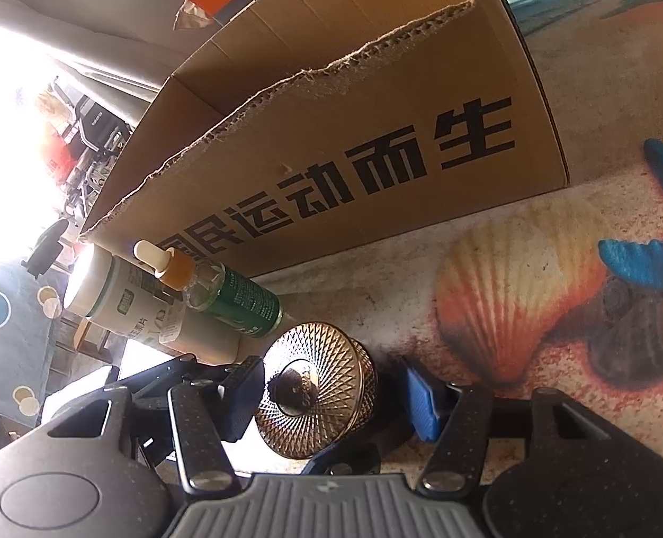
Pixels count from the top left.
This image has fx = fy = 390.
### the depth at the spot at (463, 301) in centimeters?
18.0

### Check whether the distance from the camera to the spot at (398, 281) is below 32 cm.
Yes

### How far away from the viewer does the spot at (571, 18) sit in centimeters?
21.0

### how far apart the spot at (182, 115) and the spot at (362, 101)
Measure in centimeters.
30.5

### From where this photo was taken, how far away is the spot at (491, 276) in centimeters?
17.7

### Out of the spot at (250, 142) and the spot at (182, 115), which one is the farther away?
spot at (182, 115)

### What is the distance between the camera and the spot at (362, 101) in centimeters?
13.9

